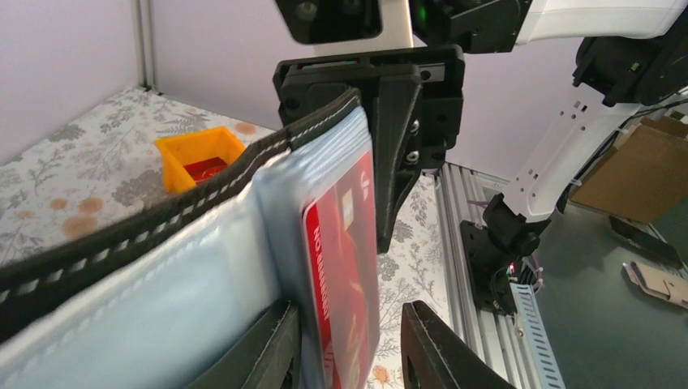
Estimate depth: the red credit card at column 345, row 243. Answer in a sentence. The red credit card at column 345, row 243 has a depth from the camera of 99 mm.
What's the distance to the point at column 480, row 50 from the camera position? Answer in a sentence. From the lens, the point at column 480, row 50 is about 244 mm away.
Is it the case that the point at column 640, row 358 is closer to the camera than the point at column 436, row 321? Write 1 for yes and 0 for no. 0
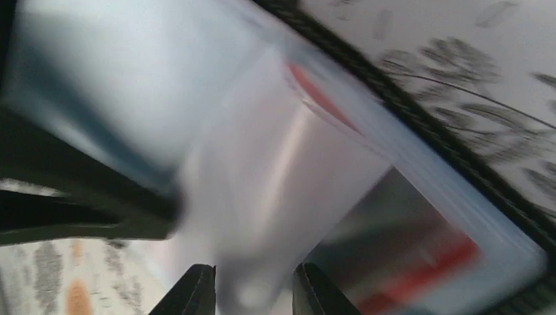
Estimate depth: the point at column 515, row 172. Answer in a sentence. The point at column 515, row 172 has a depth from the camera of 89 mm.
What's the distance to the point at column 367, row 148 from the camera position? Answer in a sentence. From the lens, the point at column 367, row 148 is about 112 mm away.
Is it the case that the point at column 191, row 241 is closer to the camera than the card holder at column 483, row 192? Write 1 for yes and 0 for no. 0
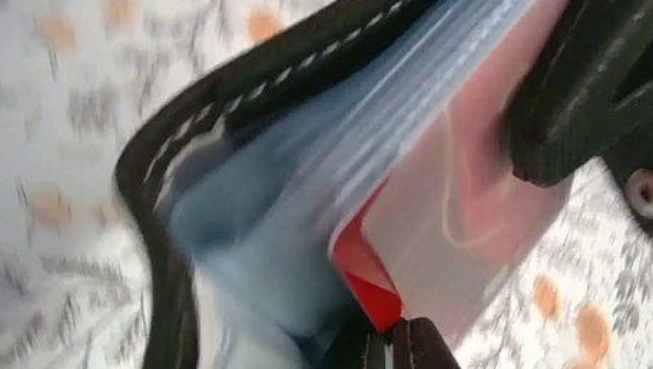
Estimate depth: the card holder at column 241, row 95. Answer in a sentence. The card holder at column 241, row 95 has a depth from the camera of 63 mm.
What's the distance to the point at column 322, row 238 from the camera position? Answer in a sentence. From the lens, the point at column 322, row 238 is about 69 mm away.
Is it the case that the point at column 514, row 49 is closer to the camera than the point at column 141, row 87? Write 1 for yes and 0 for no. 1
